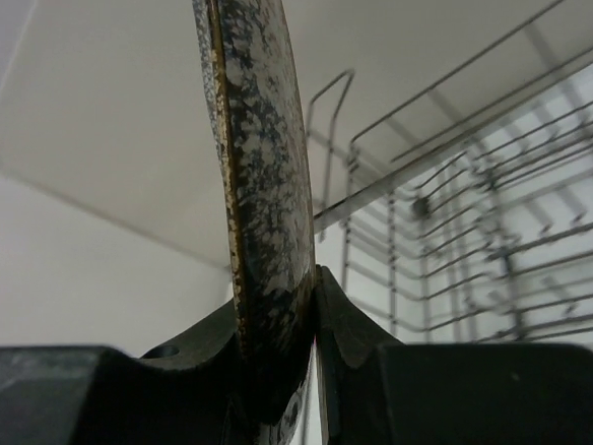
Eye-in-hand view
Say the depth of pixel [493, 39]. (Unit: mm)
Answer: Pixel [493, 39] sits about 507 mm away.
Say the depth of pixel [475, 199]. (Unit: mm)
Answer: Pixel [475, 199] sits about 514 mm away.
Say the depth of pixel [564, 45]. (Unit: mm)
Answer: Pixel [564, 45] sits about 497 mm away.
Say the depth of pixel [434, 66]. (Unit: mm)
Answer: Pixel [434, 66] sits about 548 mm away.
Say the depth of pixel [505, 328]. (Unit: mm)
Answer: Pixel [505, 328] sits about 400 mm away.
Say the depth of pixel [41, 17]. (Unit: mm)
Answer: Pixel [41, 17] sits about 559 mm away.
